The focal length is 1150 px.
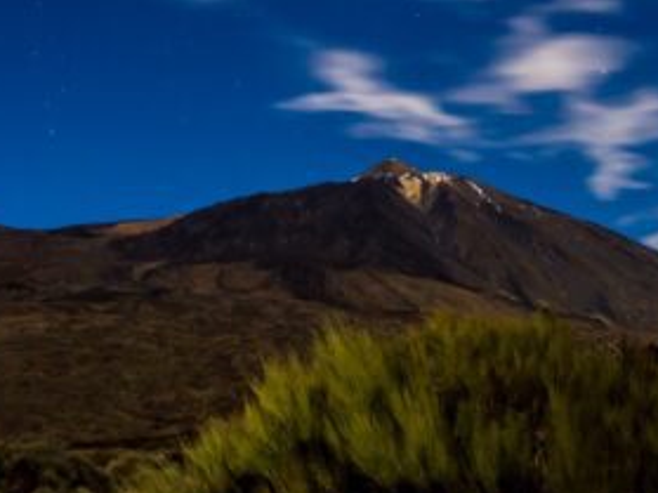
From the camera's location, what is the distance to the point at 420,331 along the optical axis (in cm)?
651

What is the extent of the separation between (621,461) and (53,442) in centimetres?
1723

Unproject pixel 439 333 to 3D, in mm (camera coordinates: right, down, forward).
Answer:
(618, 486, 6405)

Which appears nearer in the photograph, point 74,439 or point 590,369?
point 590,369

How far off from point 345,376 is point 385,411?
437 millimetres

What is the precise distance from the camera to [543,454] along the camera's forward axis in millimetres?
5464

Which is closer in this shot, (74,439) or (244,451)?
(244,451)

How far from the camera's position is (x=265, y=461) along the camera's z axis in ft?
20.2

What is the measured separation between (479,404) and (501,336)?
2.33 feet

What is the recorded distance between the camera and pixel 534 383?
5877 mm

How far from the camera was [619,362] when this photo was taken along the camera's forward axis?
19.8 ft

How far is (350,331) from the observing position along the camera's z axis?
6775 millimetres

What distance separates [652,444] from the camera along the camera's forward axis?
210 inches

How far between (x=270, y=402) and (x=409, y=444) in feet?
3.84

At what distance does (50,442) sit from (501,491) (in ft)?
55.5

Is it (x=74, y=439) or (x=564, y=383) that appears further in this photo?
(x=74, y=439)

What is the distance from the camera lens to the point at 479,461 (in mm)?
5296

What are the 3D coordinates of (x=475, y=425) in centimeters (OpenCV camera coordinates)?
(70, 85, 549)

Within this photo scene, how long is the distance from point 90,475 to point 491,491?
1675 centimetres

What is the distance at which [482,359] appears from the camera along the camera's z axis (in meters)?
6.04

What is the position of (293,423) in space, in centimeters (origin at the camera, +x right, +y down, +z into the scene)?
(-17, 93, 621)
